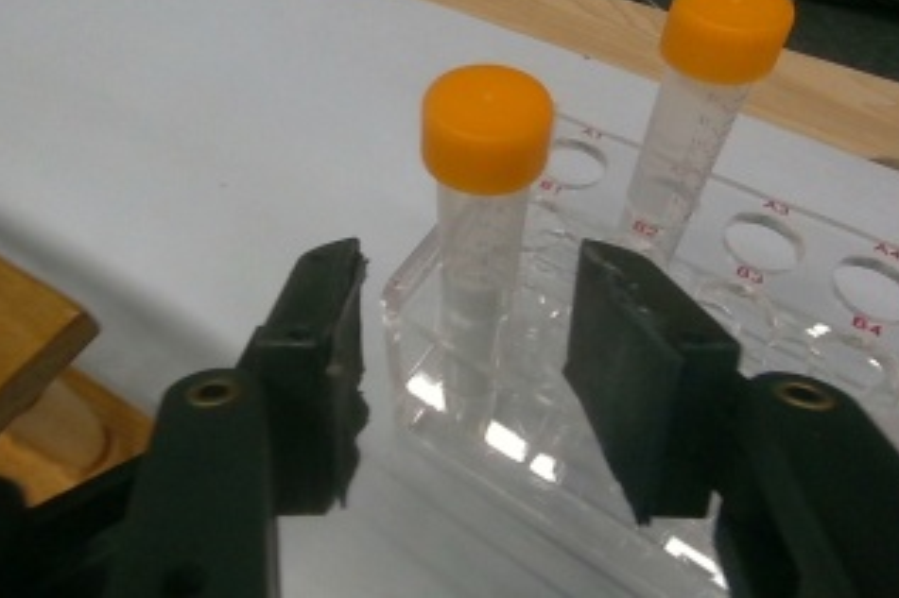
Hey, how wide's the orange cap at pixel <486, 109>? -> around 0.8 inches
